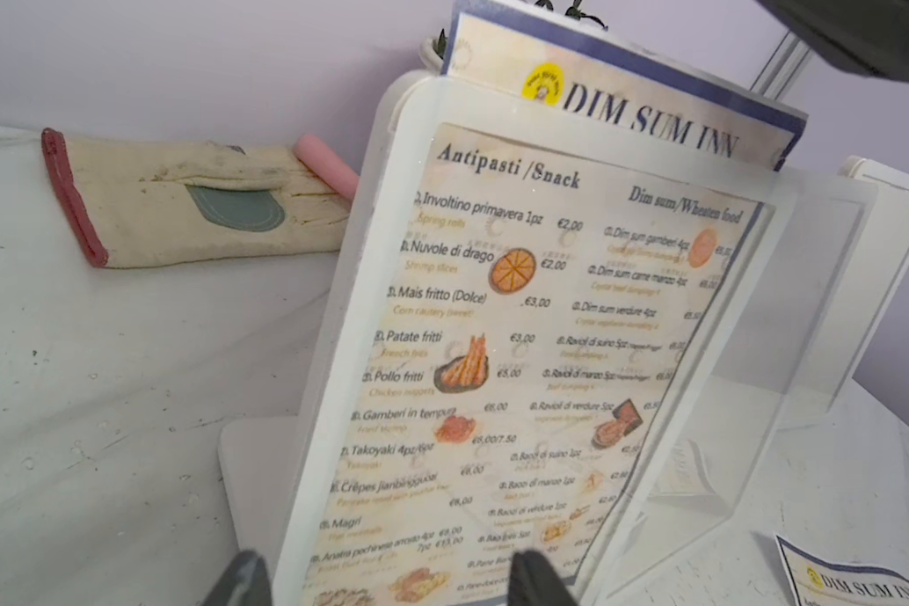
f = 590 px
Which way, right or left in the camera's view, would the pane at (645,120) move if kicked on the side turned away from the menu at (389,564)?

left

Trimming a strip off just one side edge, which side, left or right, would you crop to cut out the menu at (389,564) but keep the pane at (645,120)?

left

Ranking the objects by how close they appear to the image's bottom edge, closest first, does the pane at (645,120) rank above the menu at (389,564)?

no

